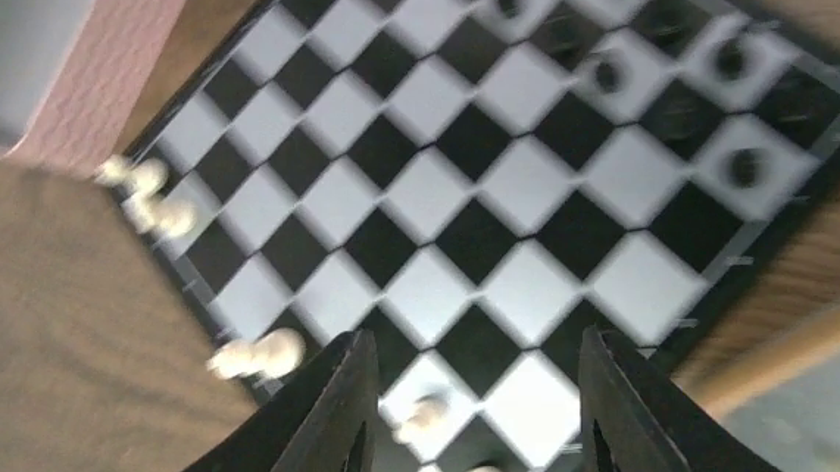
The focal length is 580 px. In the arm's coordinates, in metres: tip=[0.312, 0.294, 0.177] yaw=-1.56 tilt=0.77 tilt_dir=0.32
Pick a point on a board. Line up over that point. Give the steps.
Board: pixel (495, 130)
Where the gripper would land: (579, 345)
Error right in the image ≈ -0.033 m
Error up in the image ≈ 0.091 m
Image right, in the arm's axes = (cos(yaw), sin(yaw)) = (cos(-1.56), sin(-1.56)) = (0.011, -1.000)
Image up, in the arm's axes = (-sin(yaw), cos(yaw)) = (1.000, 0.011)
Move = error right * image right + error up * image up = -0.033 * (0.011, -1.000) + 0.091 * (1.000, 0.011) = (0.091, 0.034) m
New position = tip + move = (0.312, 0.294) + (0.091, 0.034) = (0.403, 0.328) m
Length of the move = sqrt(0.091^2 + 0.034^2) = 0.097 m
Lined up before the move (within 0.02 m)? 0.097 >= 0.02, so no
